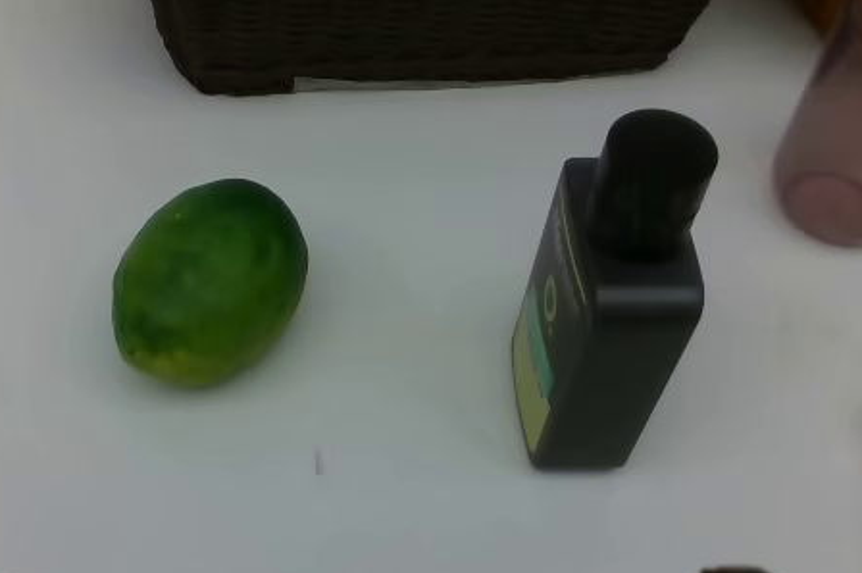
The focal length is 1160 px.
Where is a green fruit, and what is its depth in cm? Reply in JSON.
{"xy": [210, 274], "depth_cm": 39.3}
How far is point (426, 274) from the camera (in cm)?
48.2
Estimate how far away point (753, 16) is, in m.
0.593
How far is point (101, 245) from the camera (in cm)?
48.0
